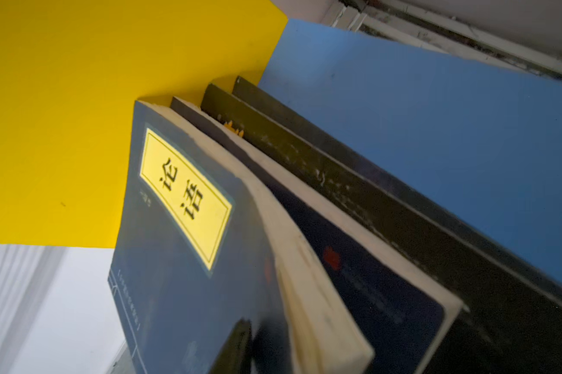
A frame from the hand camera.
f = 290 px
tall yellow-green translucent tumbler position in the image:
No tall yellow-green translucent tumbler in view.
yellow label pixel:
column 202, row 225
